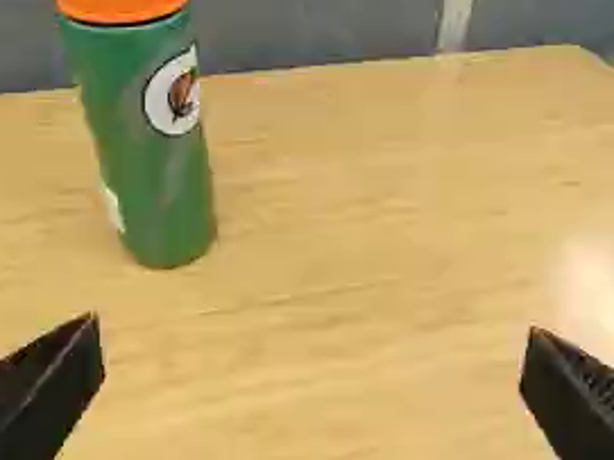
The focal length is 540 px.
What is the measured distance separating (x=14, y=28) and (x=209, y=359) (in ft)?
1.474

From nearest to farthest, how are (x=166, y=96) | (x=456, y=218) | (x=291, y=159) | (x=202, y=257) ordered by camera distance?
(x=166, y=96)
(x=202, y=257)
(x=456, y=218)
(x=291, y=159)

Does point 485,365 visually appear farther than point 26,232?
No

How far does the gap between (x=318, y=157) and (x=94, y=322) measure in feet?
1.171

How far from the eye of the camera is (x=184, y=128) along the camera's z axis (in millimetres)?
336

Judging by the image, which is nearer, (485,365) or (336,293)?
(485,365)

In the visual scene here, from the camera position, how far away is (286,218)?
447mm

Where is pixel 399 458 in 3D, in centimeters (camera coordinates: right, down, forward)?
(5.1, 12.5, 30.0)

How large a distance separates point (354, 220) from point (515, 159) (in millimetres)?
184

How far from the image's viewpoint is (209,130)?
1.779 feet

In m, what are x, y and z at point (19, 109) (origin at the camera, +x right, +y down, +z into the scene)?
(-0.302, -0.126, 0.564)

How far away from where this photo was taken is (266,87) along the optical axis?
613 mm

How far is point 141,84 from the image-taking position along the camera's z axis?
0.302m

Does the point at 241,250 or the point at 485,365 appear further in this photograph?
the point at 241,250

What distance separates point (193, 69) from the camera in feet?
1.063

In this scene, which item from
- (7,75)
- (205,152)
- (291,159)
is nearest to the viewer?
(205,152)

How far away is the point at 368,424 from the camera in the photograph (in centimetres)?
31.5

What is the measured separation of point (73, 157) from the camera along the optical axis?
1.650 feet

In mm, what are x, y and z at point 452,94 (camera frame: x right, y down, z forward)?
(165, -155, 610)

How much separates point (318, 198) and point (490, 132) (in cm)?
20.9

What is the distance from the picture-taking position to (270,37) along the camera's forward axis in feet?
2.120

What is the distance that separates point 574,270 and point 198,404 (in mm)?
289

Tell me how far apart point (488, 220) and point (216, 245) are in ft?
0.735
